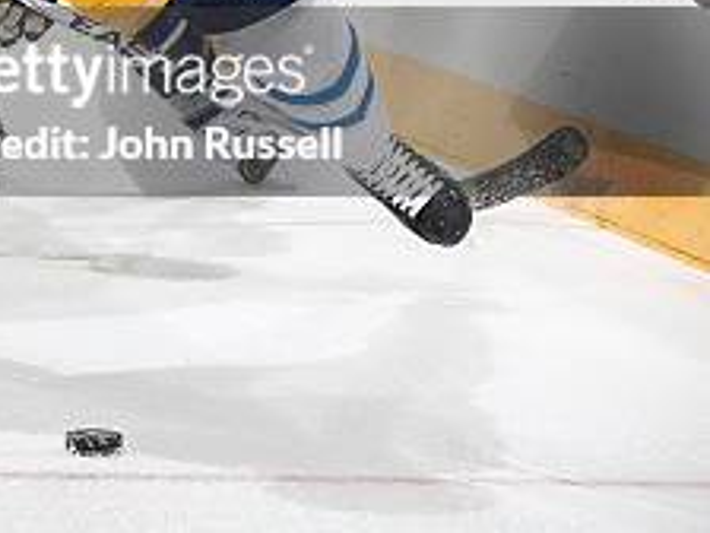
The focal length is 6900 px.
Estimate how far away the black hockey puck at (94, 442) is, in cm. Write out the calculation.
Endpoints: (64, 441), (124, 441)
Physical size ≈ 5.6 cm
Size in the image = 124 − 64 = 60 px
Depth = focal length × physical size ÷ size in the image = 6900 × 5.6 ÷ 60 = 644.0 cm
